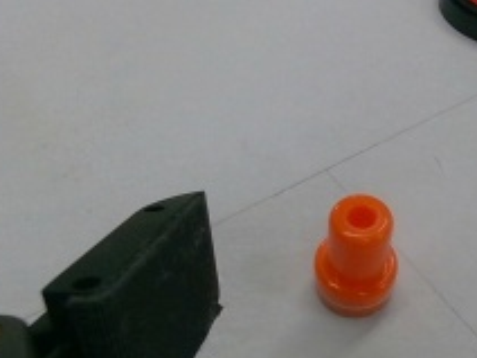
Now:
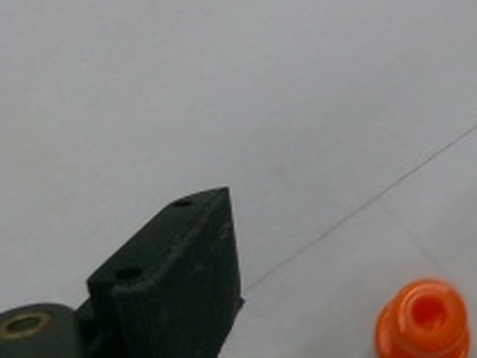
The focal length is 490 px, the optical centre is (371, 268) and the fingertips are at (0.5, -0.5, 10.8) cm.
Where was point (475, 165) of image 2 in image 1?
[412, 153]
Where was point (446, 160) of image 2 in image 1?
[388, 148]
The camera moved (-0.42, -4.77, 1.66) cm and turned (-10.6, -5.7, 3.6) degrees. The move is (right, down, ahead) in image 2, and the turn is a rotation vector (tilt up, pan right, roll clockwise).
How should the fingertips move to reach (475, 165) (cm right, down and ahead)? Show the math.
Same point in image 1: (412, 153)
Lens distortion: small
With the camera's turn undone = (412, 153) rotated by (10.6, 5.7, -3.6) degrees = (455, 45)
Disparity in y = 45 − 165 = -120 px
Pixels from centre = 45 − 268 = -223 px
Depth = (focal length × move down − pixels from centre × move ahead) / disparity = (490 × (-4.77) − (-223) × 1.66) / (-120) = (-2337.3 − (-370.18)) / (-120) = -1967.12 / (-120) = 16.4 cm
Right of the camera = (x − centre x) × depth / focal length = (475 − 371) × 16.4 / 490 = 3.5 cm
Down from the camera = (y − centre y) × depth / focal length = (165 − 268) × 16.4 / 490 = -3.4 cm
Offset = (right, down, depth) − fingertips = (3.5, -3.4, 16.4) − (0.5, -0.5, 10.8) = (3.0, -2.9, 5.6) cm
Would the fingertips close on that exact spot? no
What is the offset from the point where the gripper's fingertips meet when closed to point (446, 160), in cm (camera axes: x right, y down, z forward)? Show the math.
Same point in image 1: (388, 148)
Lens distortion: small
With the camera's turn undone = (388, 148) rotated by (10.6, 5.7, -3.6) degrees = (429, 42)
Disparity in y = 42 − 160 = -118 px
Pixels from centre = 42 − 268 = -226 px
Depth = (focal length × move down − pixels from centre × move ahead) / disparity = (490 × (-4.77) − (-226) × 1.66) / (-118) = (-2337.3 − (-375.16)) / (-118) = -1962.14 / (-118) = 16.6 cm
Right of the camera = (x − centre x) × depth / focal length = (446 − 371) × 16.6 / 490 = 2.5 cm
Down from the camera = (y − centre y) × depth / focal length = (160 − 268) × 16.6 / 490 = -3.7 cm
Offset = (right, down, depth) − fingertips = (2.5, -3.7, 16.6) − (0.5, -0.5, 10.8) = (2.0, -3.2, 5.8) cm
Would the fingertips close on that exact spot? no
